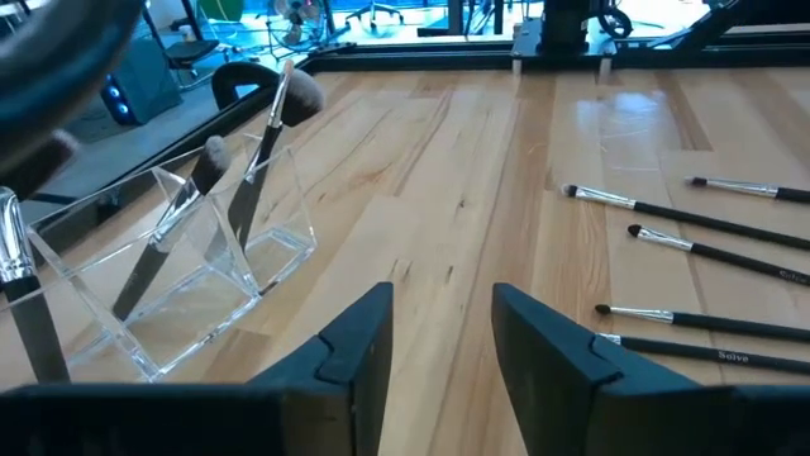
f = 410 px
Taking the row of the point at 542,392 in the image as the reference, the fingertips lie above it.
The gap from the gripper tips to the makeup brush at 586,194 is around 0.24 metres.
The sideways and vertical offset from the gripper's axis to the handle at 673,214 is 0.17 metres right and 0.03 metres down.
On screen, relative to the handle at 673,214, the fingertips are lower.
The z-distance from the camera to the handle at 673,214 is 0.27 metres.
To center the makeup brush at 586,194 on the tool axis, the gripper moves 0.12 metres right and 0.02 metres down.
